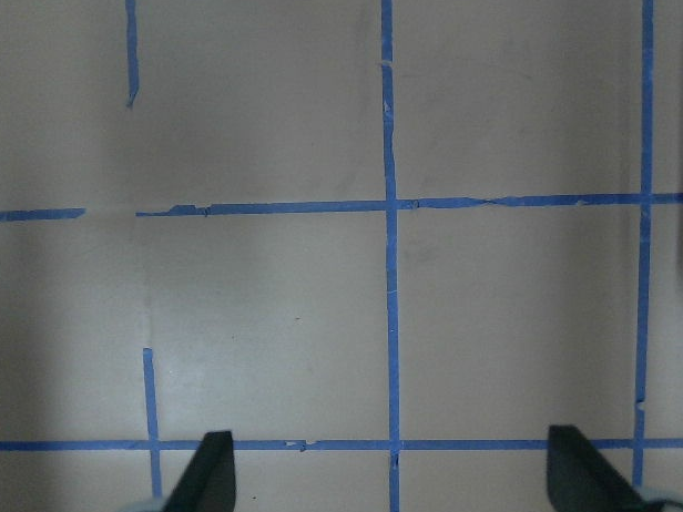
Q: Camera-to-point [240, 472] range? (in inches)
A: approximately 21.1 inches
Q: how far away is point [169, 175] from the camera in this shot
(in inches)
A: approximately 20.1 inches
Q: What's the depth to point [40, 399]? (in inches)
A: approximately 21.3 inches
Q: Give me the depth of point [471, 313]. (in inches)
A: approximately 19.8 inches
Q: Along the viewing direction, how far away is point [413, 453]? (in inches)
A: approximately 20.5 inches
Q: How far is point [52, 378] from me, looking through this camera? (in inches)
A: approximately 21.2 inches
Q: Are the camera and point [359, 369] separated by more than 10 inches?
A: yep
